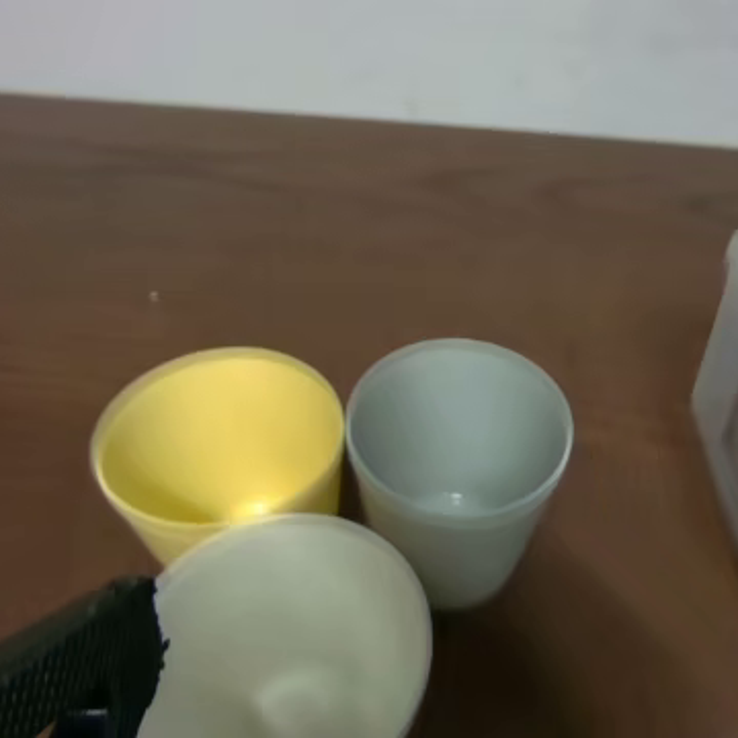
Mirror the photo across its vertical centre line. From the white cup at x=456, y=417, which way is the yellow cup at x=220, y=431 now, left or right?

Right.

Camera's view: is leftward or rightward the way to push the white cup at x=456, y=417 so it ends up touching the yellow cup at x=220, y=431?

Leftward.

